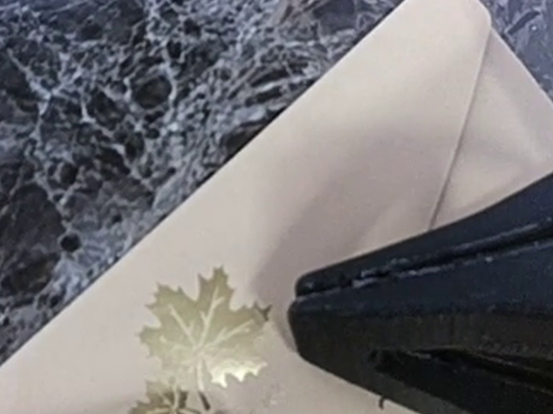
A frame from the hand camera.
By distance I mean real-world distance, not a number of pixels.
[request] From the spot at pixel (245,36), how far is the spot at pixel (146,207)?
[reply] distance from the spot at pixel (245,36) to the spot at pixel (146,207) is roughly 4.2 cm
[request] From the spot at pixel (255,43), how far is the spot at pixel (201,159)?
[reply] distance from the spot at pixel (255,43) to the spot at pixel (201,159) is roughly 2.8 cm
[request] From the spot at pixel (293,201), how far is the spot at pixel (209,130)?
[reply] distance from the spot at pixel (293,201) to the spot at pixel (209,130) is roughly 2.1 cm
